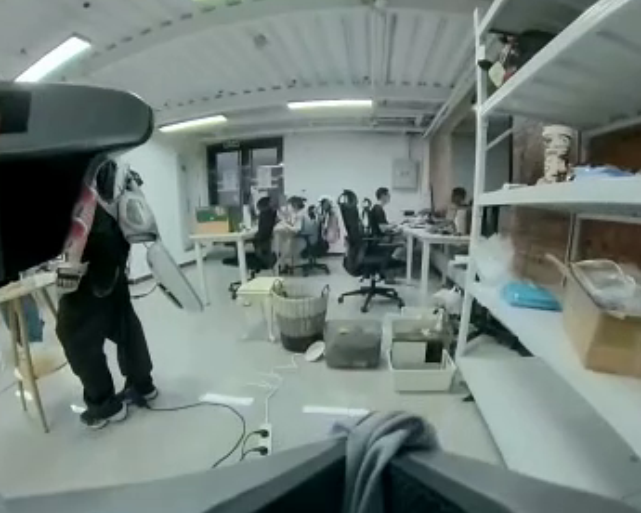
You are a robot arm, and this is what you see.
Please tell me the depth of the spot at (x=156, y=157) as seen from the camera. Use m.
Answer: 4.70 m
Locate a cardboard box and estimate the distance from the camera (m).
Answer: (x=627, y=328), 0.35 m
